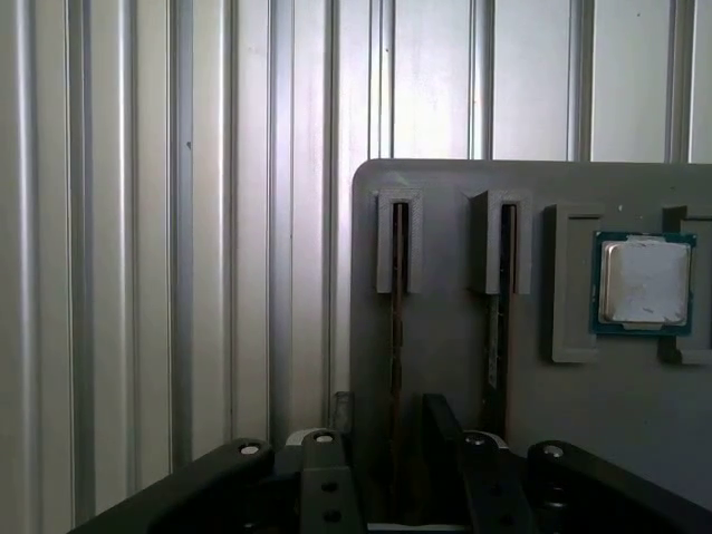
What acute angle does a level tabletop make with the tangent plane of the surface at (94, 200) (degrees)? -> 0°
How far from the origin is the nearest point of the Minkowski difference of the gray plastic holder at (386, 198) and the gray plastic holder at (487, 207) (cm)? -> 1.9 cm
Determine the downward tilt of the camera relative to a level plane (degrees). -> 89°
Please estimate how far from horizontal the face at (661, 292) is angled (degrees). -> 2°
